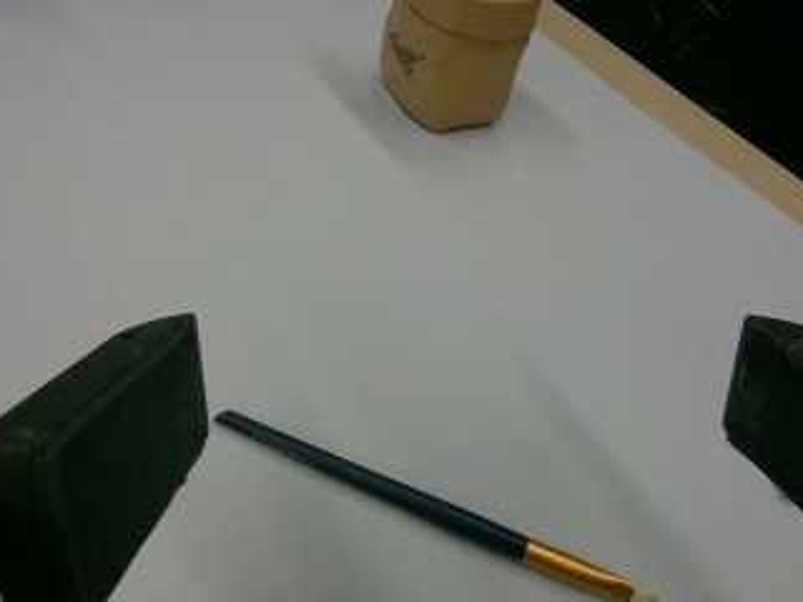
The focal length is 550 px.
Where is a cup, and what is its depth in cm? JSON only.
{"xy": [457, 56], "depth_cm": 27.7}
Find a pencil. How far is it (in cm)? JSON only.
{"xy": [390, 490], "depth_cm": 17.2}
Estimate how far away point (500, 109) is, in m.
0.32
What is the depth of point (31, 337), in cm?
18.9
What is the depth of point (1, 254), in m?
0.21
